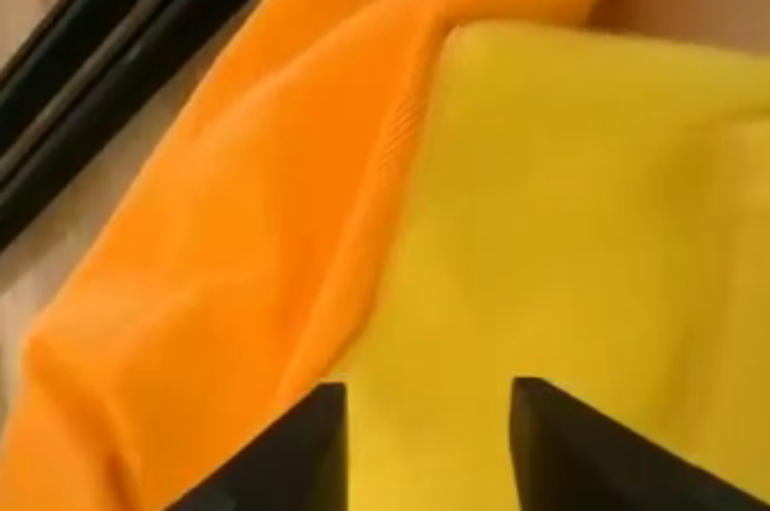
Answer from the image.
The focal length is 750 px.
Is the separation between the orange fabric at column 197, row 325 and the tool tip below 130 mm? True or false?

false

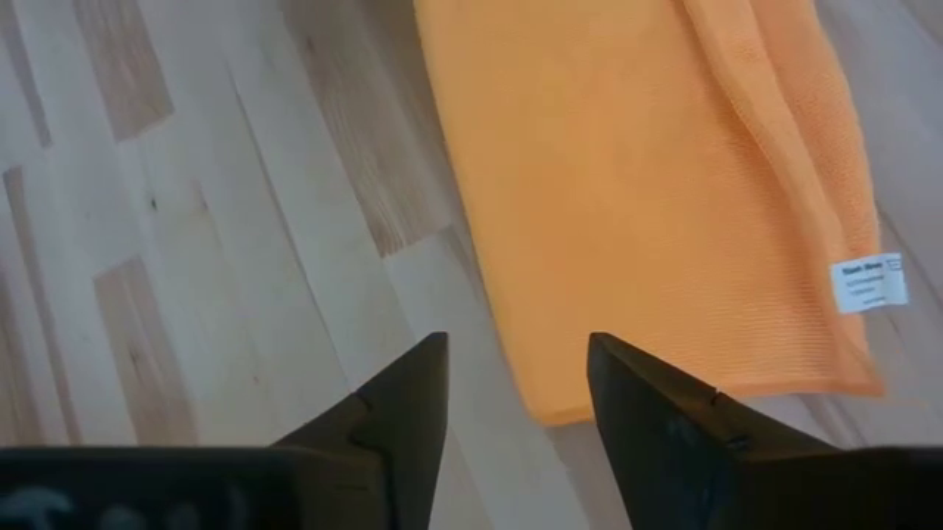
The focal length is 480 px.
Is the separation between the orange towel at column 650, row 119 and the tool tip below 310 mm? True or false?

true

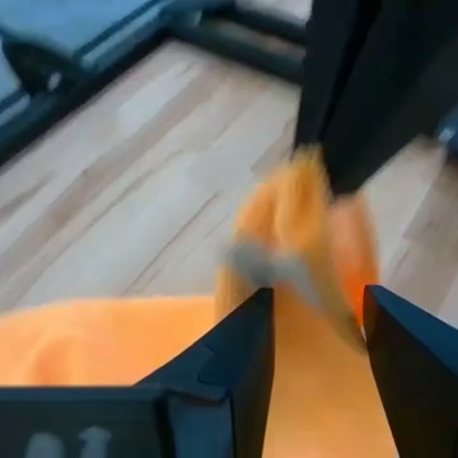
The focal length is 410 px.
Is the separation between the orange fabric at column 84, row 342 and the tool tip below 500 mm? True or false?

true

